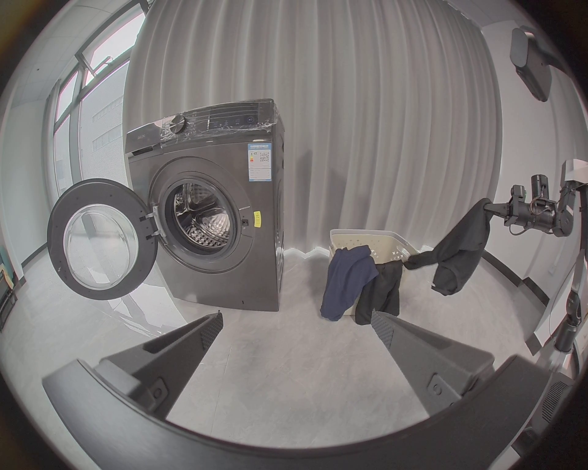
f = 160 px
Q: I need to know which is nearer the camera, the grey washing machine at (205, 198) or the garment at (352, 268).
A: the garment
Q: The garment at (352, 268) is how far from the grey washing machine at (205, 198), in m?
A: ~0.784 m
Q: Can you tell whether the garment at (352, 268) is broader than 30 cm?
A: no
